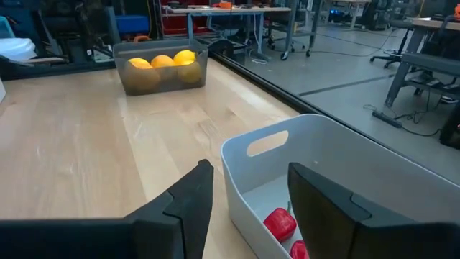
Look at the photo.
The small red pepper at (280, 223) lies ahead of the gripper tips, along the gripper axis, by 0.071 m.
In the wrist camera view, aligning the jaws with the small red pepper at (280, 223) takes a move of 0.033 m to the right and 0.096 m down.
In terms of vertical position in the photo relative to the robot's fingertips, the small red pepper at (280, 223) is further down.
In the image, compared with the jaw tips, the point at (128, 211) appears lower.
